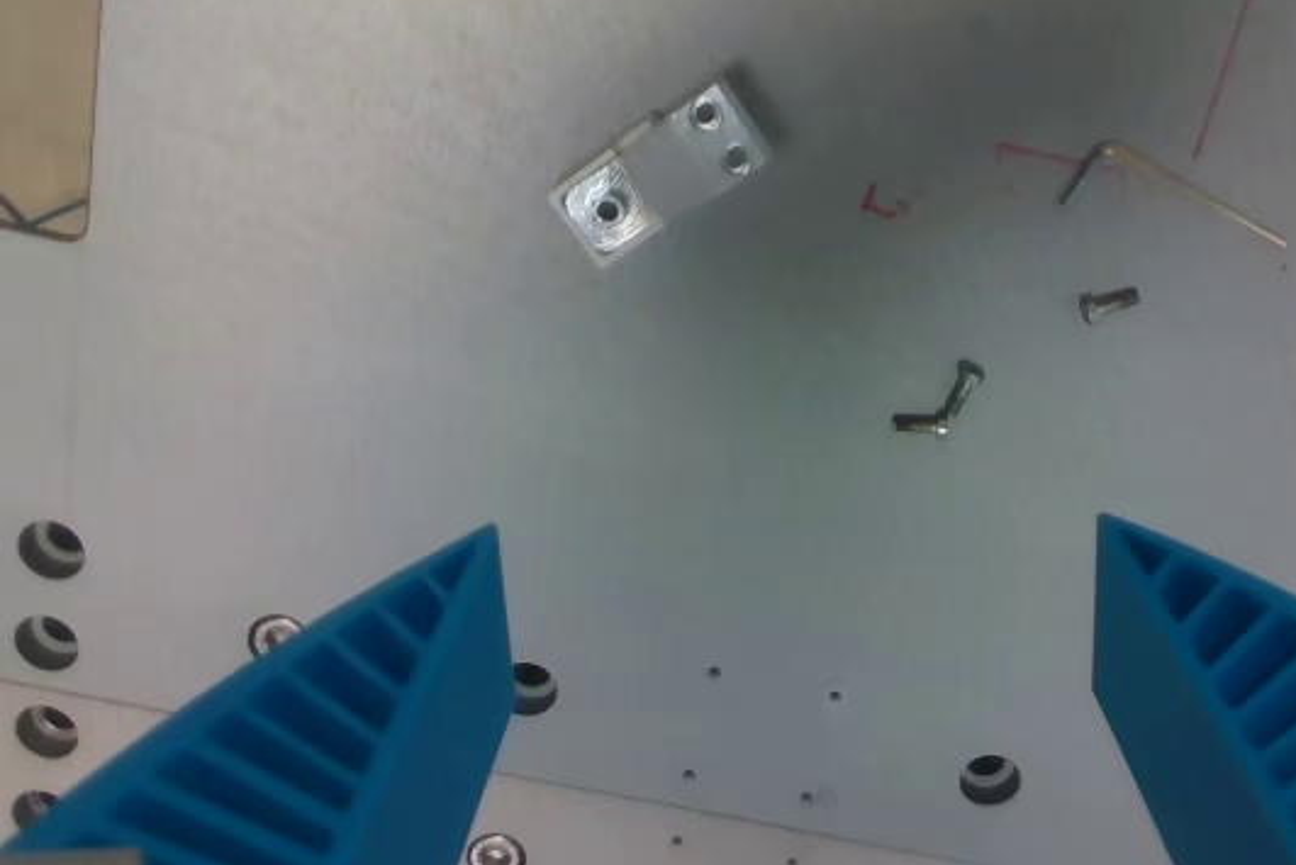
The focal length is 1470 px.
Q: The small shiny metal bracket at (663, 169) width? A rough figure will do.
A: Approximately 2 centimetres
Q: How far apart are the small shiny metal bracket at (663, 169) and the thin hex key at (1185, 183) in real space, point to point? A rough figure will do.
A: Approximately 13 centimetres
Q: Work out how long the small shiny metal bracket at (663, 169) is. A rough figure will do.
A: Approximately 5 centimetres
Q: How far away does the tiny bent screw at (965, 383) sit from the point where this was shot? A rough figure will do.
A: Approximately 39 centimetres
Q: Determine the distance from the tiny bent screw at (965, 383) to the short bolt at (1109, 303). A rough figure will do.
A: Approximately 4 centimetres
